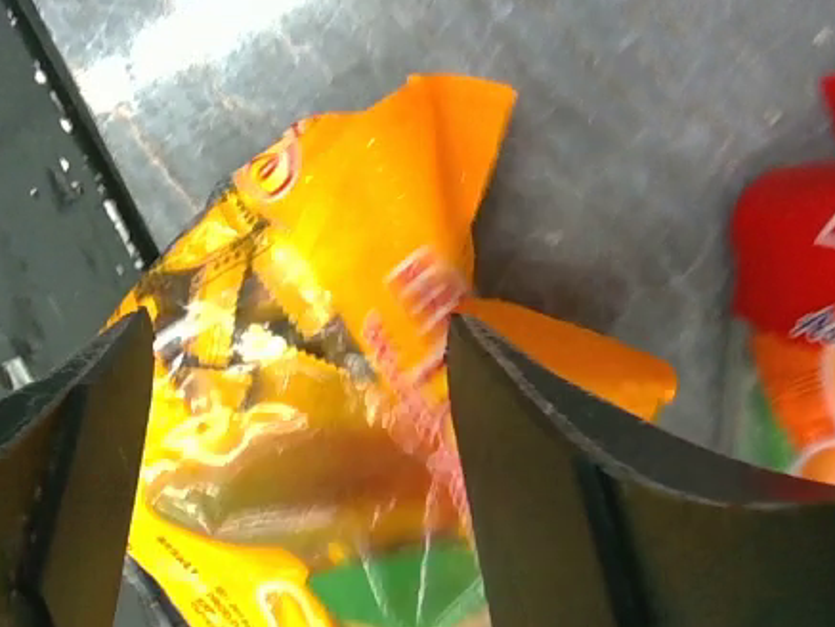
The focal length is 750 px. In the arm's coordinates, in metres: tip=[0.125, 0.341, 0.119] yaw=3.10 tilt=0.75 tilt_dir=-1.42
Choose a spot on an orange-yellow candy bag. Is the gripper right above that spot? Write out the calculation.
Orange-yellow candy bag: at (302, 524)
Going straight down, the gripper lands at: (328, 295)
Gap right in the picture ≈ -0.006 m
Gap up in the picture ≈ -0.057 m
Picture right, in the arm's axes = (cos(yaw), sin(yaw)) = (cos(3.10), sin(3.10)) = (-0.999, 0.042)
Picture up, in the arm's axes = (-sin(yaw), cos(yaw)) = (-0.042, -0.999)
Move = gap right * picture right + gap up * picture up = -0.006 * (-0.999, 0.042) + (-0.057) * (-0.042, -0.999) = (0.008, 0.057) m
Goal = tip + move = (0.125, 0.341) + (0.008, 0.057) = (0.133, 0.398) m
Distance to move = sqrt(0.008^2 + 0.057^2) = 0.058 m
Lined up (within 0.02 m)? 0.058 >= 0.02, so no
